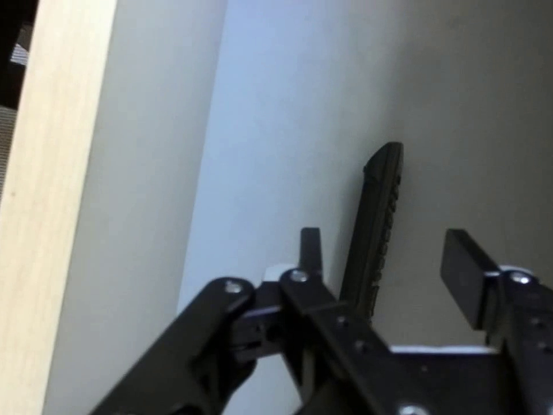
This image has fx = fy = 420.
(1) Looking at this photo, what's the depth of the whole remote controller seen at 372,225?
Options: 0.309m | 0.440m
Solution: 0.309m
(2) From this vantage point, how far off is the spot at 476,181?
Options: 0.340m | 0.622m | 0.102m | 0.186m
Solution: 0.340m
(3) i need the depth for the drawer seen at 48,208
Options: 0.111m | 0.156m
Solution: 0.156m
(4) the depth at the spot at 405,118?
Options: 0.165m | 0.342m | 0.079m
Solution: 0.342m
